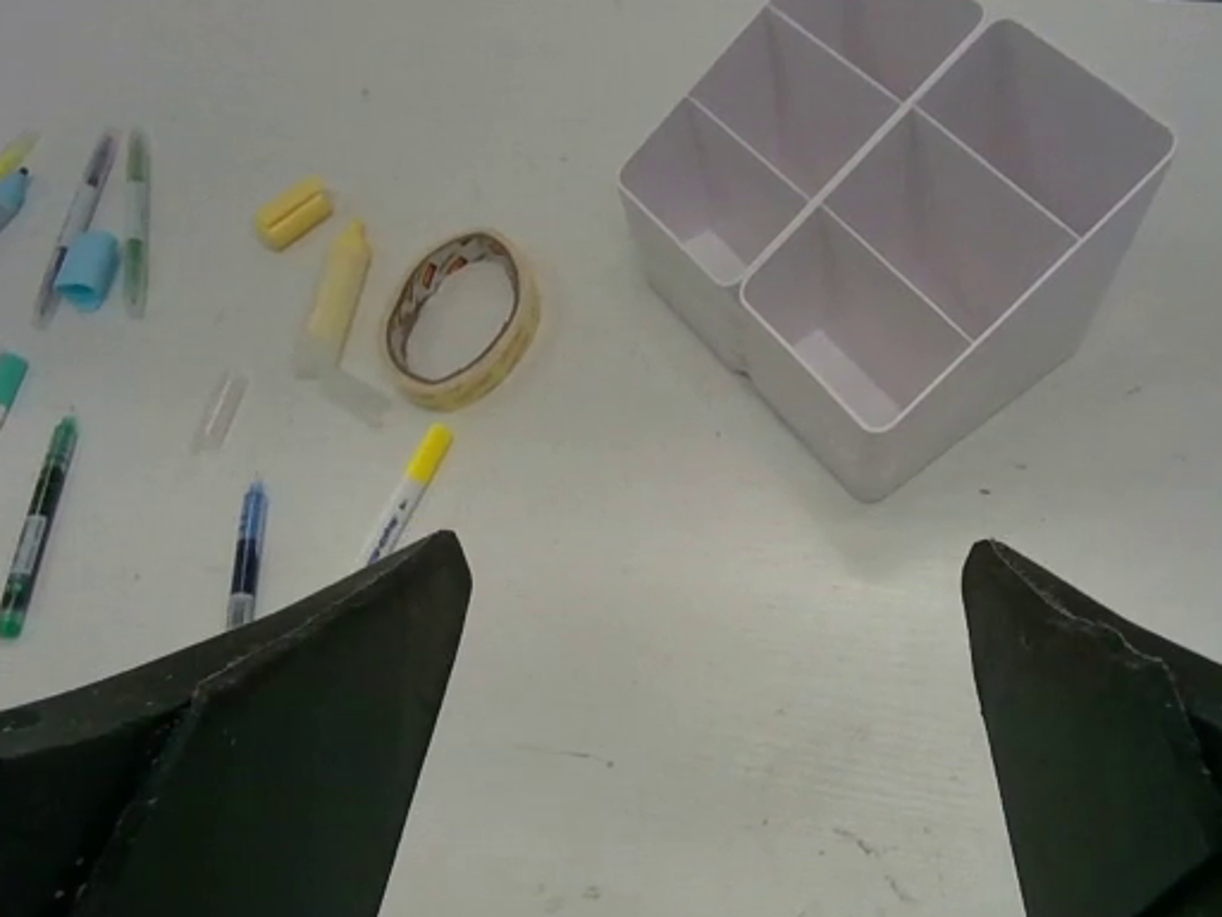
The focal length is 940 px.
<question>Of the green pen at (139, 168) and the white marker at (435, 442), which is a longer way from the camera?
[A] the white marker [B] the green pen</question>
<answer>B</answer>
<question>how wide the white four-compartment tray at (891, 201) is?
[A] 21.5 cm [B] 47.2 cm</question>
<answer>A</answer>
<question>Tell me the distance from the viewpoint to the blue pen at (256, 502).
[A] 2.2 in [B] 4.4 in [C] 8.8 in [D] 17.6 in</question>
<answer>D</answer>
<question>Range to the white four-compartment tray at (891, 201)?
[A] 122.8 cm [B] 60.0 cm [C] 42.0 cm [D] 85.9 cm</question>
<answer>C</answer>
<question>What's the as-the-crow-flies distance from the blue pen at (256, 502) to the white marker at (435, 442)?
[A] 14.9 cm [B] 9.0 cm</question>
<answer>B</answer>
